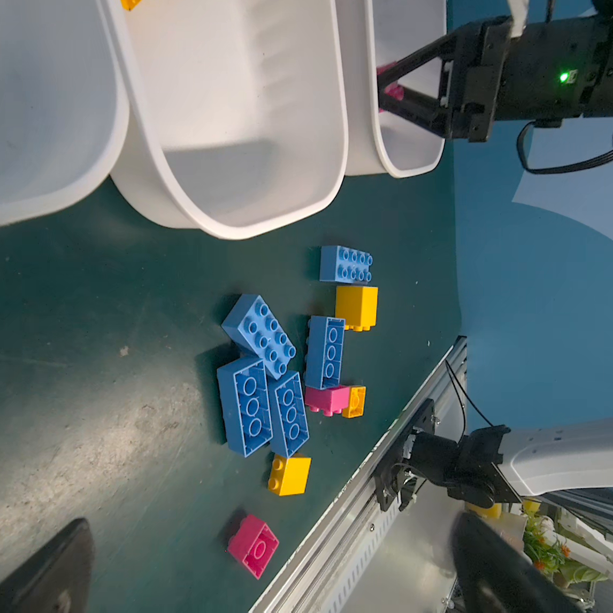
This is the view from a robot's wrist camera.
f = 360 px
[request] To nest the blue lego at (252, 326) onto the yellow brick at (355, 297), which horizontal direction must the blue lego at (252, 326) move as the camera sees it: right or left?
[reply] right
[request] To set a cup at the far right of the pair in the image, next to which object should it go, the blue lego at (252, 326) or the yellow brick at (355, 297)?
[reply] the yellow brick
